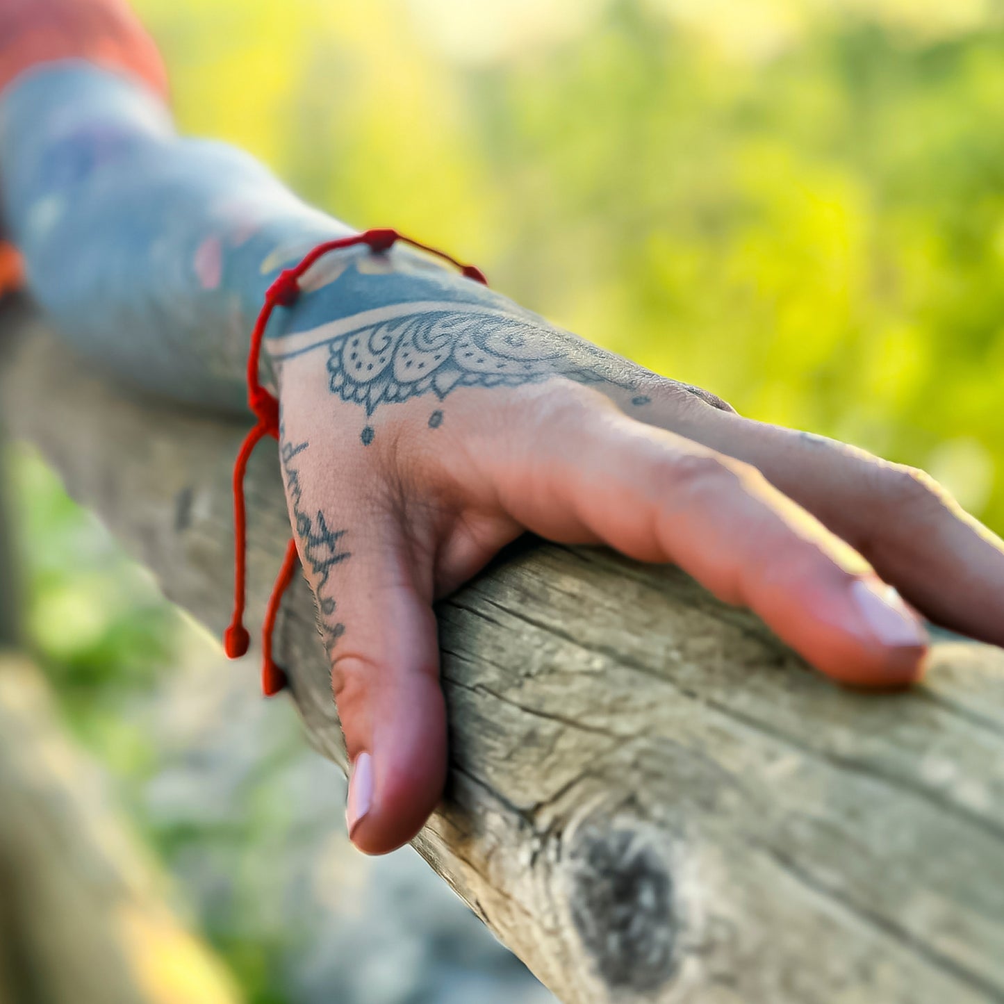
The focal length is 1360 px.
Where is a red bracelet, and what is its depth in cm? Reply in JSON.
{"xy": [271, 429], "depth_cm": 30.2}
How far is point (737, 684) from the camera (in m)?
0.22
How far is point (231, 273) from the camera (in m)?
0.32
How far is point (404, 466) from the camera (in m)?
0.26
